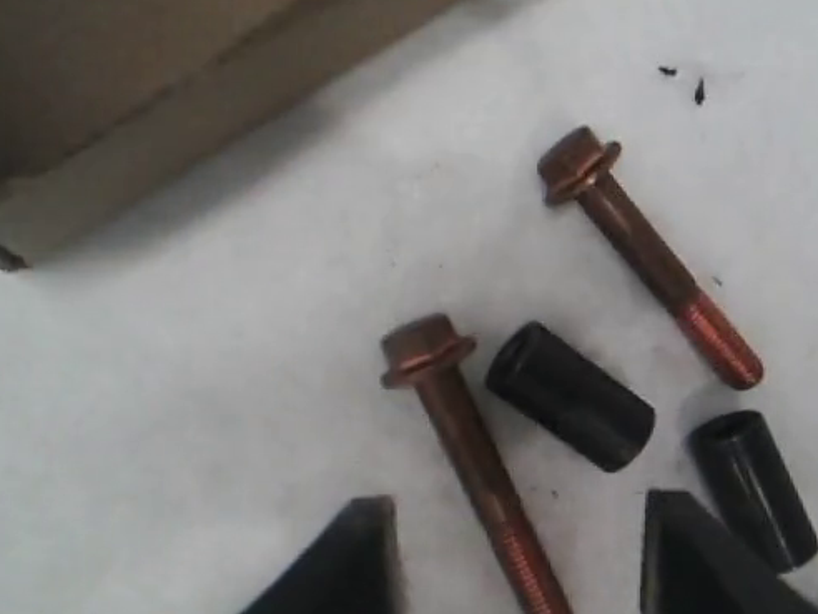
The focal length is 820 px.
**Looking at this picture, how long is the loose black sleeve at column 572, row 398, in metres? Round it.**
0.04 metres

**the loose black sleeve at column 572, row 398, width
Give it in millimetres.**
17 millimetres

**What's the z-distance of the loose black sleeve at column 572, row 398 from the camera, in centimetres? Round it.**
17 centimetres

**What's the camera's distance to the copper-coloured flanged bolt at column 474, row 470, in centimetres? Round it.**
17 centimetres

